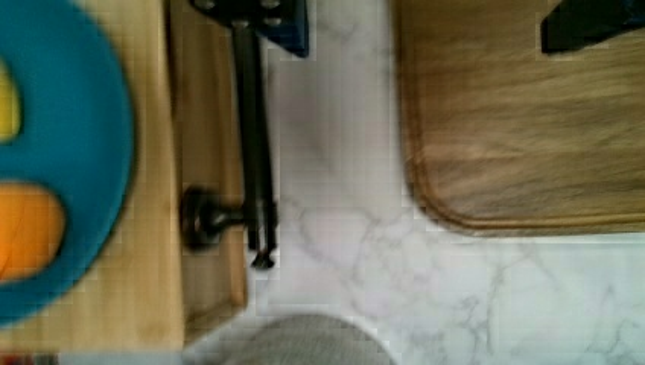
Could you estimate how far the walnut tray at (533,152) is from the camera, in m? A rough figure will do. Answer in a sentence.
Relative to the camera, the walnut tray at (533,152) sits at a depth of 0.38 m.
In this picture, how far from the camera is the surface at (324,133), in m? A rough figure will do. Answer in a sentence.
From the lens, the surface at (324,133) is about 0.42 m away.
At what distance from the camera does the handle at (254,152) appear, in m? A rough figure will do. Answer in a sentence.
The handle at (254,152) is at a depth of 0.33 m.
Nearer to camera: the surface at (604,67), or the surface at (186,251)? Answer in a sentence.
Depth-wise, of the surface at (604,67) and the surface at (186,251), the nearer is the surface at (186,251).
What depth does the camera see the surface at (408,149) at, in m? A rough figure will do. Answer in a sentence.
The depth of the surface at (408,149) is 0.39 m.
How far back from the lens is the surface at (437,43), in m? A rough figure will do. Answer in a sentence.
The distance from the camera to the surface at (437,43) is 0.40 m.
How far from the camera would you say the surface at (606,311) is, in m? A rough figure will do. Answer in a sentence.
From the look of it, the surface at (606,311) is 0.37 m from the camera.
